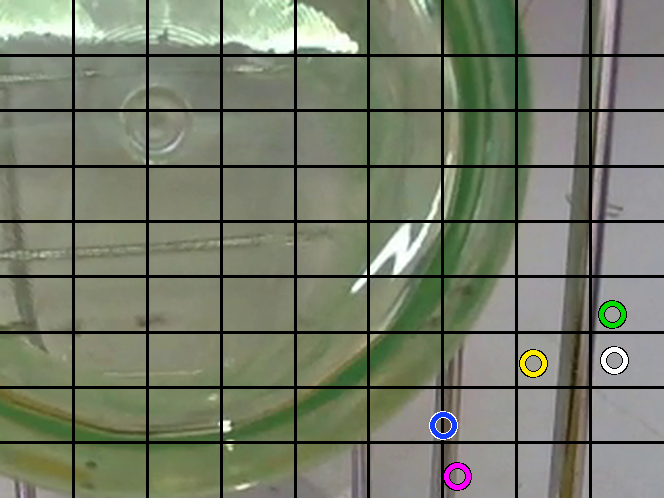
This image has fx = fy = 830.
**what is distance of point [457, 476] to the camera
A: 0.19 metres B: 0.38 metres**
A

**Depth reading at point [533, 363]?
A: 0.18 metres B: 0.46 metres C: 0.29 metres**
A

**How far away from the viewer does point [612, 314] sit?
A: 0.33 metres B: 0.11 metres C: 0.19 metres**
C

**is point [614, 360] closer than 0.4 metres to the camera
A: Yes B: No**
A

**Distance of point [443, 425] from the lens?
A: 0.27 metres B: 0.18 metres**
B

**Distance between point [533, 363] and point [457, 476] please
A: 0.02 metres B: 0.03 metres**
B

